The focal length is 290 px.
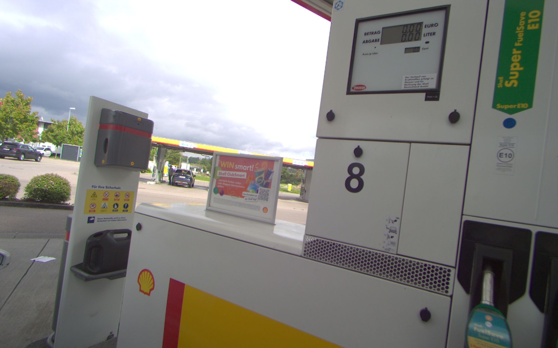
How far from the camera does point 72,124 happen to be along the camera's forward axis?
160ft

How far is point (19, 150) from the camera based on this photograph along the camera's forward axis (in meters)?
28.0

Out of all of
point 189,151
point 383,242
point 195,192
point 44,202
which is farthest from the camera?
point 189,151

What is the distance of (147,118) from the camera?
6.63ft

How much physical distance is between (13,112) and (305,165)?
36743 millimetres

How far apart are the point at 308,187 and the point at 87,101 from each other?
27.4m

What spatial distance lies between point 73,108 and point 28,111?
1427cm

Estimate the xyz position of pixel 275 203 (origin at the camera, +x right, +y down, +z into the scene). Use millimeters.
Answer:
(-363, 1633, 22772)

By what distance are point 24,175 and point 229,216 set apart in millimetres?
13600

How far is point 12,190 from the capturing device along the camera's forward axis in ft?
25.4

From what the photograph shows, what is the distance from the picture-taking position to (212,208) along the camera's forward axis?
14.2 meters

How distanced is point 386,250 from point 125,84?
8457 mm

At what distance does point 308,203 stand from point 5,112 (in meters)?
34.6

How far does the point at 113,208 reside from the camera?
10.2 meters

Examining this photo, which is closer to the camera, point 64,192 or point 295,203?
point 64,192

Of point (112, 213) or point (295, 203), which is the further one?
point (295, 203)

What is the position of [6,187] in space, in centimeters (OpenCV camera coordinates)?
(-726, 15, 760)

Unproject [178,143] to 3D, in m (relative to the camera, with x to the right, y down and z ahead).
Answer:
(-8.37, -3.05, 23.50)

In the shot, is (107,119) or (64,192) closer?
(107,119)

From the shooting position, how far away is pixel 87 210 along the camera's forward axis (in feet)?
26.6

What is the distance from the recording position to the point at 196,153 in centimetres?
2669

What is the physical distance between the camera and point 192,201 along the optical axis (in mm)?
15770

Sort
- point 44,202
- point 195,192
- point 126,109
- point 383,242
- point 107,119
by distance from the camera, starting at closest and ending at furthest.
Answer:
point 107,119 → point 126,109 → point 44,202 → point 383,242 → point 195,192
